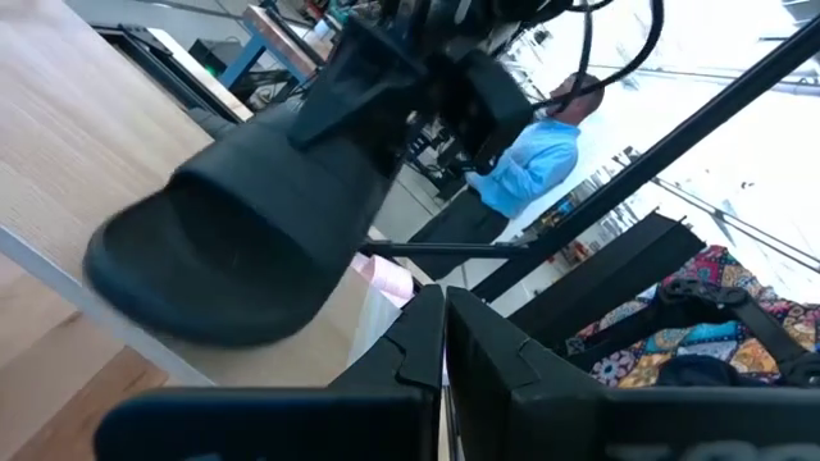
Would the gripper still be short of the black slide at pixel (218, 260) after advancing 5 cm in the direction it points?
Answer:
Yes.
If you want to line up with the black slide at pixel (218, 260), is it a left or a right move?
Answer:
Left, no doubt.
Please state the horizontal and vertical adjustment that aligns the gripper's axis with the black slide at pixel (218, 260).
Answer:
Move 10.4 cm left and 2.4 cm down.
